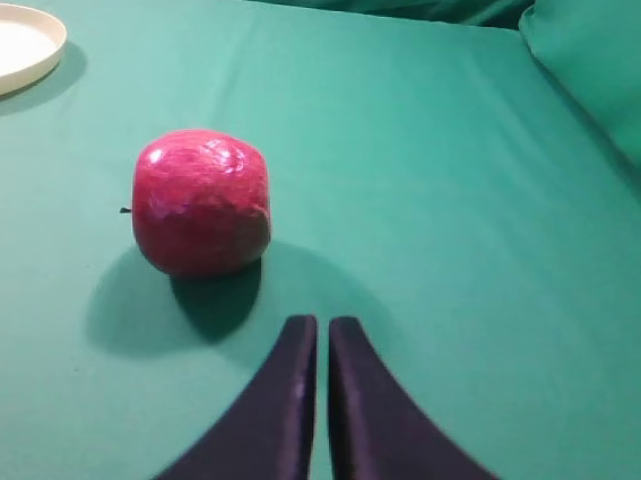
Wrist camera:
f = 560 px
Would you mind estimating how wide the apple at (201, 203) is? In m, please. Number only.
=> 0.066
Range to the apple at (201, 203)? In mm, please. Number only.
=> 267
